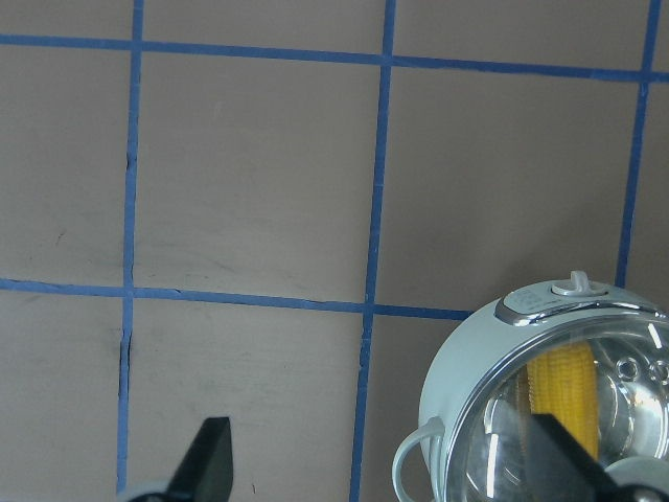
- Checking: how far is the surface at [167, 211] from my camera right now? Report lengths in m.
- Approximately 0.473m.
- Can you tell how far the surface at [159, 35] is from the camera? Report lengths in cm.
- Approximately 45.9cm.
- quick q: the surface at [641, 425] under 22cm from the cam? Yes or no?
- No.
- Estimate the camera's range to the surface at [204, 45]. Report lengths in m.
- Approximately 0.459m.
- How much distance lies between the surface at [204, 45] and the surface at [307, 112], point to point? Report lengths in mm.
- Approximately 117mm.
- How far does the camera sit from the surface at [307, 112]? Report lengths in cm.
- Approximately 46.2cm.
